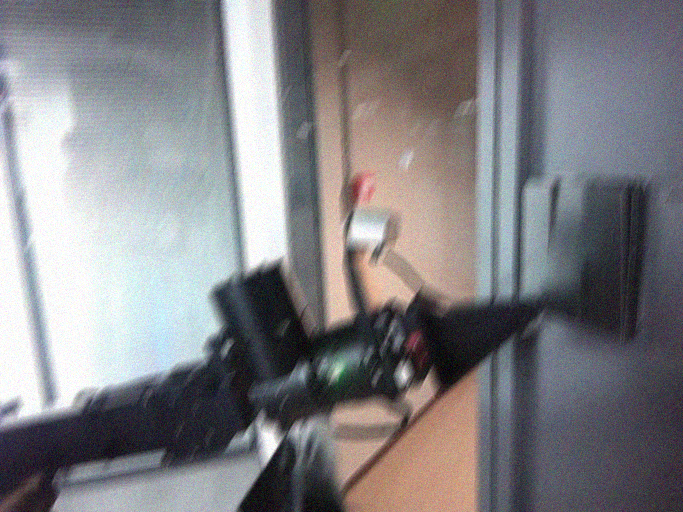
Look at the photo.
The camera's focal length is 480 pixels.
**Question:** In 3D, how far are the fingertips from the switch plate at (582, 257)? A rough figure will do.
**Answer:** 246 millimeters

